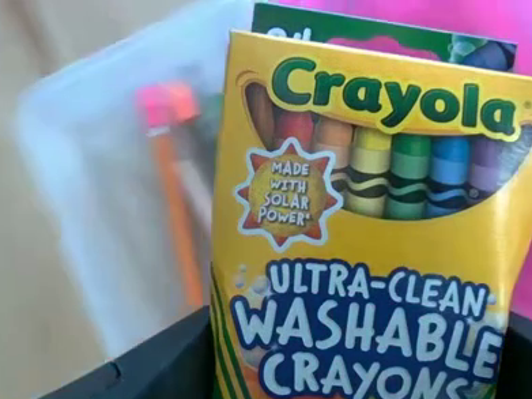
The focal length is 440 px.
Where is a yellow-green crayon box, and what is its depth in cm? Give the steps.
Pixel: (359, 301)
Opposite edges: (214, 256), (510, 300)
Size in the image = sqrt((510 - 214)**2 + (300 - 256)**2) = 299 px
Real size ~ 5.6 cm
Distance from the camera = focal length * real size / size in the image = 440 * 5.6 / 299 = 8.2 cm
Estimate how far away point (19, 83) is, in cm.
24.3
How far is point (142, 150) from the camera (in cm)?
23.5
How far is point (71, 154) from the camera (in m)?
0.235
